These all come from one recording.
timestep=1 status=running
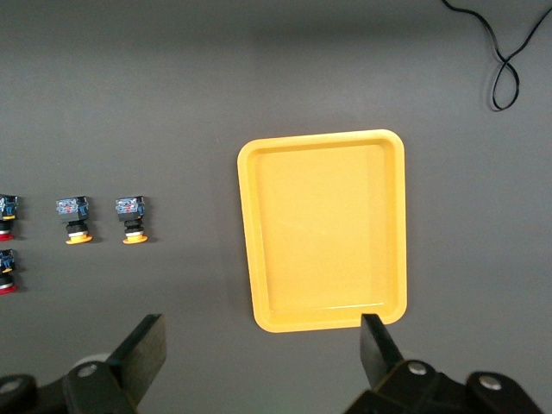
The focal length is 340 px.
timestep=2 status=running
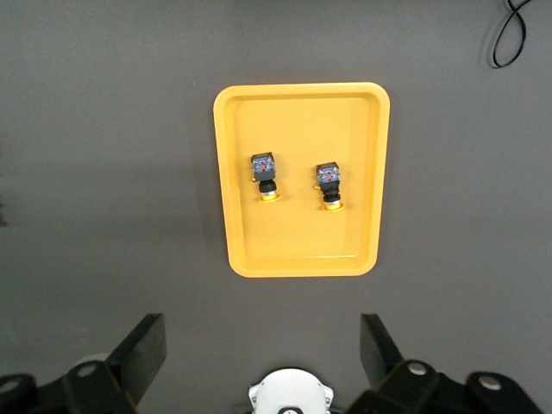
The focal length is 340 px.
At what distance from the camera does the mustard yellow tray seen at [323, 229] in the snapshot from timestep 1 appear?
579 mm.
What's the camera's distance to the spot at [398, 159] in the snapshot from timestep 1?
530 mm, roughly.
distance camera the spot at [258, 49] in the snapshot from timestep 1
531 mm.
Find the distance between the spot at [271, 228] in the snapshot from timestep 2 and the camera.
I'd estimate 610 mm.
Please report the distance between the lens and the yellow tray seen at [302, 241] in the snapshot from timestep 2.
618 mm from the camera.
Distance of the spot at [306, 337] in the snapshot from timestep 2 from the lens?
Maybe 703 mm.
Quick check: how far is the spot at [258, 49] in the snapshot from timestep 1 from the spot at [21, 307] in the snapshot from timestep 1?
I'd say 638 mm.
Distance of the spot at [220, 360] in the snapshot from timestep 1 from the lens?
Around 631 mm.
